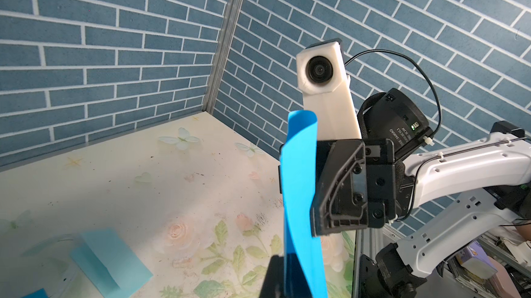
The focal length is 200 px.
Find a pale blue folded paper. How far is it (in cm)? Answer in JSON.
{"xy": [110, 261], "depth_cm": 34.1}
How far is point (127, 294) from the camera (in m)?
0.319
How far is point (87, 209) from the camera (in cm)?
38.5
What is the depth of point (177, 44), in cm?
59.8
